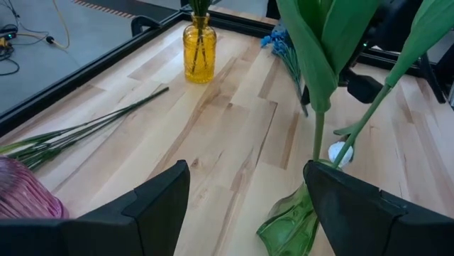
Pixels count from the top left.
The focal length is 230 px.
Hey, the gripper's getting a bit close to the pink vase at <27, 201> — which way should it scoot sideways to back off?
right
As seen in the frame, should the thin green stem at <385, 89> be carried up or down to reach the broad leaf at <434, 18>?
up
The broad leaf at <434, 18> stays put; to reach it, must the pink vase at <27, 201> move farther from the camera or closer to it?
closer
